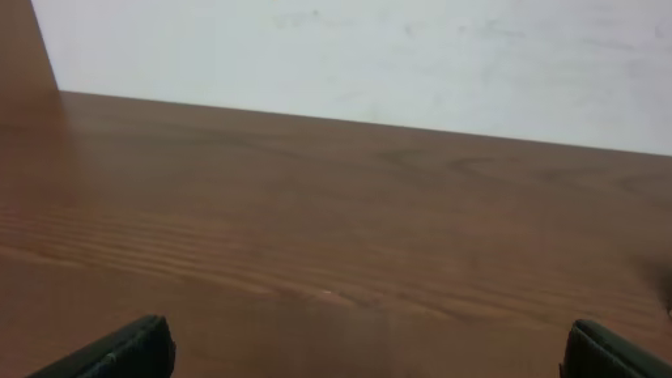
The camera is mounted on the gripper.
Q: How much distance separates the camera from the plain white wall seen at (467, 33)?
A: 54.0 cm
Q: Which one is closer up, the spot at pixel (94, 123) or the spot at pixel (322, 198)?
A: The spot at pixel (322, 198)
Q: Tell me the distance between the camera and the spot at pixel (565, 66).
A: 53.8 cm
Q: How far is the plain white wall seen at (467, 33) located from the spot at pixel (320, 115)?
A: 23.4 cm
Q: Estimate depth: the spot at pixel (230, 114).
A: 63.2 cm
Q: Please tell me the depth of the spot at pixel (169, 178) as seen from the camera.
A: 47.1 cm
